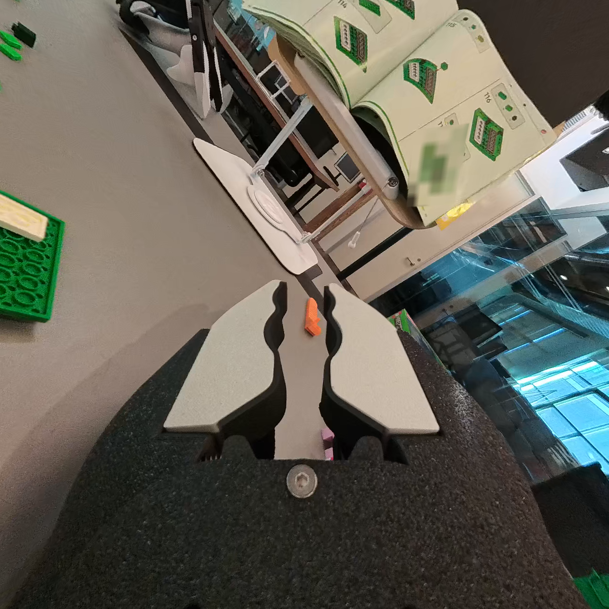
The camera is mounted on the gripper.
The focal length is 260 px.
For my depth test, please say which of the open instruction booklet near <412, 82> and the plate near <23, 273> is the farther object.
open instruction booklet
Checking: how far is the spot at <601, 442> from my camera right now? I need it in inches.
140.1
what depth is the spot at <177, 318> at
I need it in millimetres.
163
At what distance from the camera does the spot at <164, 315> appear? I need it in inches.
6.2
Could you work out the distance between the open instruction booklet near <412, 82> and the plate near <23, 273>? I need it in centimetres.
37.4
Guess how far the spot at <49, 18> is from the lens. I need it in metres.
0.232
